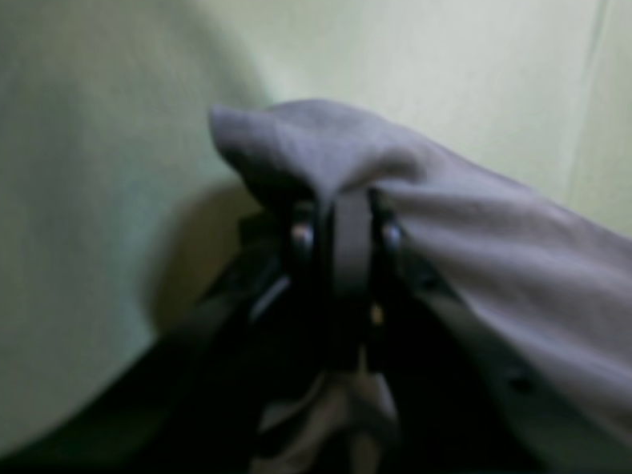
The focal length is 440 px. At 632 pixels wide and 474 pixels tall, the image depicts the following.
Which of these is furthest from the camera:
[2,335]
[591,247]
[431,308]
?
[591,247]

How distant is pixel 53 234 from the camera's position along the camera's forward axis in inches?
6.53

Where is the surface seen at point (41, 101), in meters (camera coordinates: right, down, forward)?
(-0.112, -0.055, 0.182)

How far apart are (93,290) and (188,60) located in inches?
4.23

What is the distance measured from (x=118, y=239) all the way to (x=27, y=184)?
0.041 meters

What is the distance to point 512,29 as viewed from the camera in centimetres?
23.1

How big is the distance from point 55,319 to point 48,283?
1.4 centimetres

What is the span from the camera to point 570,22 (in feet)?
0.785

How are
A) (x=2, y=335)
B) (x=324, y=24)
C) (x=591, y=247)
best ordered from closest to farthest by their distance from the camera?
(x=2, y=335), (x=591, y=247), (x=324, y=24)

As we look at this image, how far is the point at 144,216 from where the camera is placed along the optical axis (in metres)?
0.173

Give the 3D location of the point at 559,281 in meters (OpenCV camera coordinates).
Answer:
(0.097, 0.018, 0.169)

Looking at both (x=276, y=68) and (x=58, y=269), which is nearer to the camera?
(x=58, y=269)

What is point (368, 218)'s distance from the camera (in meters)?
0.108

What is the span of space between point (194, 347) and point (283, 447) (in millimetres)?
82

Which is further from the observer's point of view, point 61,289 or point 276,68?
point 276,68

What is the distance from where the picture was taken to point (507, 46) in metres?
0.227

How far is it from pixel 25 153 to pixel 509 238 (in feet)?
0.636

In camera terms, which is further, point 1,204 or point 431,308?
point 1,204

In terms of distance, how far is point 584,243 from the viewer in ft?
0.591

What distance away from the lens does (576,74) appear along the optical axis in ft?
0.746

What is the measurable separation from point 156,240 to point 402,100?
12.7 centimetres

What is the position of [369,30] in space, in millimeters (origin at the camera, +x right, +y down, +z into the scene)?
(27, -103, 217)

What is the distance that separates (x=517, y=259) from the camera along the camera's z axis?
169mm
